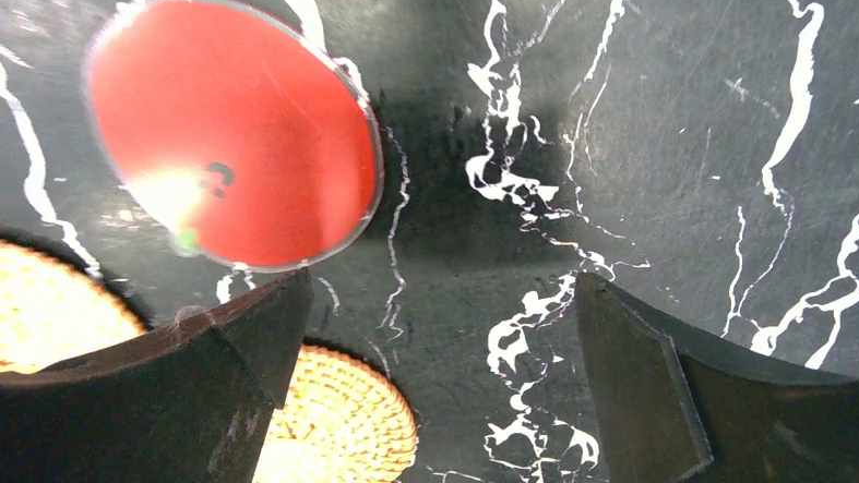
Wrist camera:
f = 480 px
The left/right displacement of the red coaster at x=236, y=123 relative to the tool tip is 6.0 centimetres to the left.
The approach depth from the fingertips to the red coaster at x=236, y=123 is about 3.2 centimetres.
